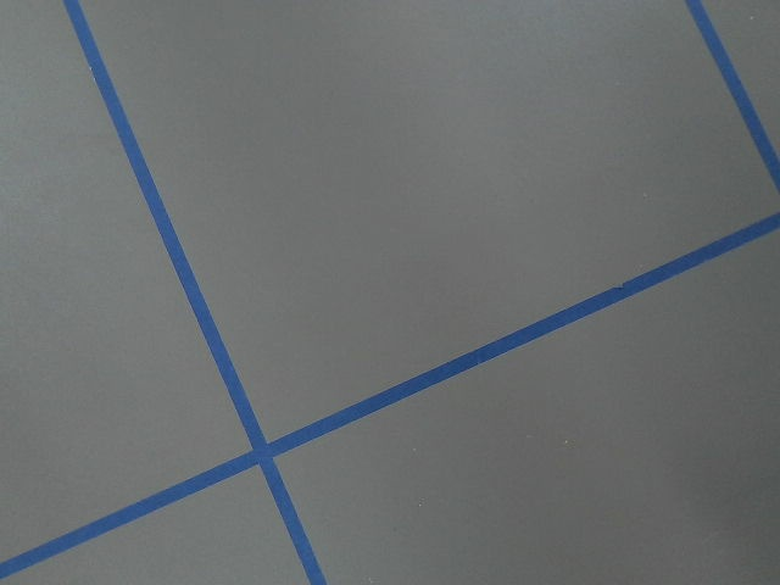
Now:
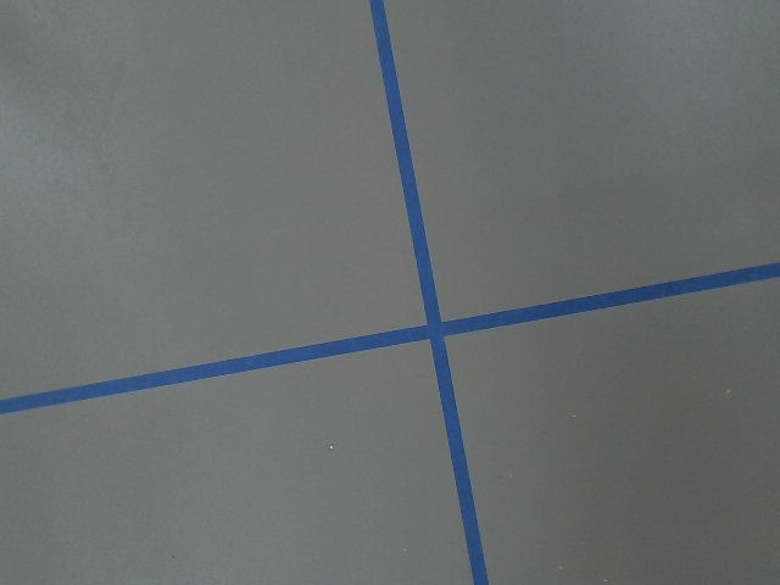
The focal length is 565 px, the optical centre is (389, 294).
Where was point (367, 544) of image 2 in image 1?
out of view
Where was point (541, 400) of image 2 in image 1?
[386, 498]
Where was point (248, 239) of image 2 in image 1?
[49, 407]
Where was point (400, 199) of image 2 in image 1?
[195, 327]
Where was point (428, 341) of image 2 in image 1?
[258, 467]
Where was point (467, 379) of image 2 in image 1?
[306, 496]
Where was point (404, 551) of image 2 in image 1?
out of view
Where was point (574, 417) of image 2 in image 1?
[423, 507]
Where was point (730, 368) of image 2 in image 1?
[566, 418]
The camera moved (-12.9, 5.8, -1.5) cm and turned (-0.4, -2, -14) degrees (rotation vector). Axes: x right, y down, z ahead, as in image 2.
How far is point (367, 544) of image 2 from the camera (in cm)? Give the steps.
In image 1: out of view, so can't triangulate
Estimated depth: about 39.9 cm
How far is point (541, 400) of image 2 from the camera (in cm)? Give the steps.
In image 1: (386, 498)
Lens distortion: small
Corrected for the turn = (386, 498) rotated by (0.4, 2, 14) degrees = (357, 489)
Disparity in x = 357 - 541 = -184 px
Pixels from centre = 357 - 389 = -32 px
Depth = (focal length * move right - pixels from centre * move ahead) / disparity = (565 * (-12.9) - (-32) * (-1.5)) / (-184) = (-7288.5 - 48) / (-184) = -7336.5 / (-184) = 39.9 cm
